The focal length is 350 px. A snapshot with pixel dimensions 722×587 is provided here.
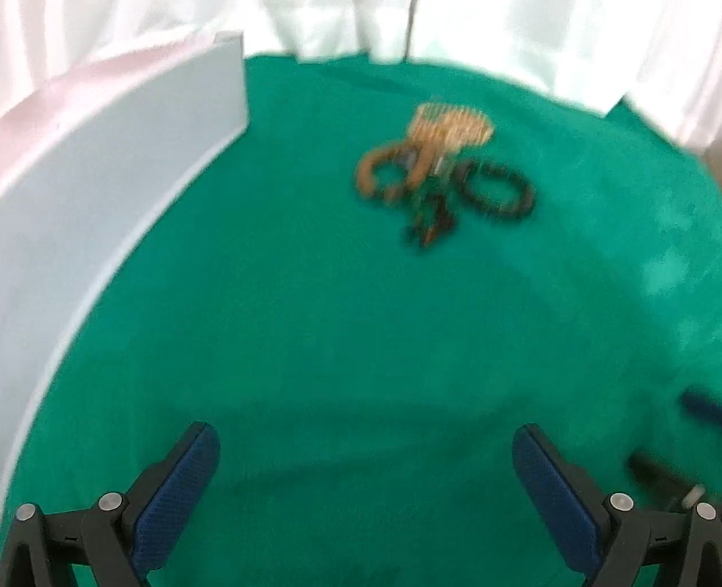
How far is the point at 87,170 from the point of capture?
137 mm

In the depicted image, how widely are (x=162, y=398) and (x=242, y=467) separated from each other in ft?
0.17

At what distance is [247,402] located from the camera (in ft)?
0.47

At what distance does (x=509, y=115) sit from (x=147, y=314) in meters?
0.43

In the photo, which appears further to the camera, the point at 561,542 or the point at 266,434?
the point at 266,434

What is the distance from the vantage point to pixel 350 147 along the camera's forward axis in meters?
0.28

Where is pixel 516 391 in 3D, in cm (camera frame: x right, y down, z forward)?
(7.6, 4.6, 15.4)

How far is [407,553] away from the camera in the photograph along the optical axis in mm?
107

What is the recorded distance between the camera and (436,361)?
0.16 meters

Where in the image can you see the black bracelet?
(492,213)

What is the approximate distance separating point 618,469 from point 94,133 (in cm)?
32.5

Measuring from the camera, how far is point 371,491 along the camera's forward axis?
0.12 m

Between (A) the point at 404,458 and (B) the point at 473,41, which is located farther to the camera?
(B) the point at 473,41

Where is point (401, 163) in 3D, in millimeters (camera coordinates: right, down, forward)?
(31, -102, 260)

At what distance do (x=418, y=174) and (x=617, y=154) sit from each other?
1.192 feet

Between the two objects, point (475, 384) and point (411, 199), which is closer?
point (475, 384)

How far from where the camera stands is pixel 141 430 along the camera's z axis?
0.13 metres

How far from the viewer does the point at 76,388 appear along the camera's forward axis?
0.14 m
